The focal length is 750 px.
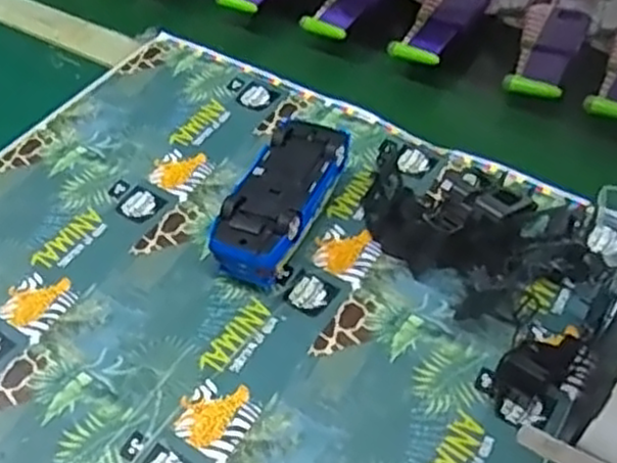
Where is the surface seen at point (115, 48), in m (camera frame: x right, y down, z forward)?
(-0.173, -0.164, 0.659)

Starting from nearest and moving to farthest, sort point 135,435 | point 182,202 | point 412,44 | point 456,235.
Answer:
point 135,435 < point 456,235 < point 182,202 < point 412,44

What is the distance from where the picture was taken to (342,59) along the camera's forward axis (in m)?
0.696

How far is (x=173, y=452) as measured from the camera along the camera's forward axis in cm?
40.1

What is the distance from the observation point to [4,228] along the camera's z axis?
19.89 inches

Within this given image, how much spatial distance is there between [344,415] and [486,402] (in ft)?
0.266

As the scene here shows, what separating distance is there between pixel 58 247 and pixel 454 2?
0.408 metres

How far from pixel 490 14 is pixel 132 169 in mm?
354

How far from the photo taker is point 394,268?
495 mm

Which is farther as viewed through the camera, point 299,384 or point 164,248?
point 164,248

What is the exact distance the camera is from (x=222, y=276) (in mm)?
484

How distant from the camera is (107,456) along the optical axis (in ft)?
1.301

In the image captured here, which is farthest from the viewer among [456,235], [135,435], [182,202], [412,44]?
[412,44]

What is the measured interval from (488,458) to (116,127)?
361 millimetres

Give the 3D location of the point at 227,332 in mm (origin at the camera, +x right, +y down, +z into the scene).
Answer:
(-50, 62, 454)

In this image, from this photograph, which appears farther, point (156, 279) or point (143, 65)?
point (143, 65)

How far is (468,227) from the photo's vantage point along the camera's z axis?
462mm

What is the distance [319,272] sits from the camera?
49.0cm

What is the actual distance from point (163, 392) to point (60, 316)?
8.8cm

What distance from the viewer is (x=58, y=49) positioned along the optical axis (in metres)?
0.640

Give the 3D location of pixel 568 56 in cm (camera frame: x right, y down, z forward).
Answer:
(21.4, -14.4, 63.4)

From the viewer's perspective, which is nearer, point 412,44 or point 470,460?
point 470,460

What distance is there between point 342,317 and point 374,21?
33.4 centimetres
